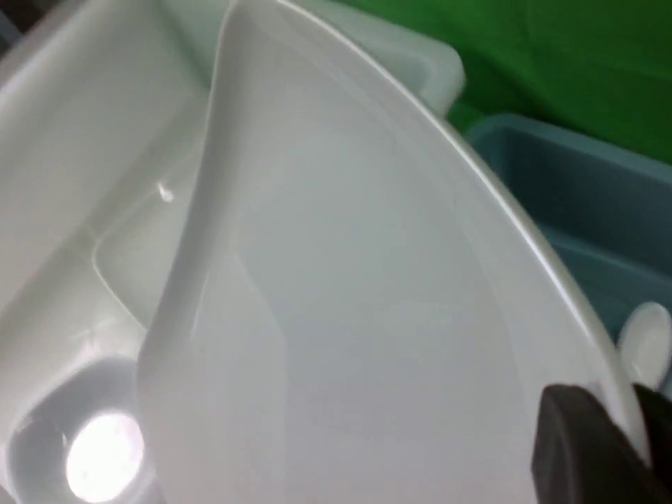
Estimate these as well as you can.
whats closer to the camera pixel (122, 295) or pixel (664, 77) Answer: Pixel (664, 77).
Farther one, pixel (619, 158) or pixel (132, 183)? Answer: Pixel (132, 183).
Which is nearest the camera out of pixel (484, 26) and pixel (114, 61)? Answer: Pixel (484, 26).
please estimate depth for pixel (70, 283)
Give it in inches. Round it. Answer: 26 in.
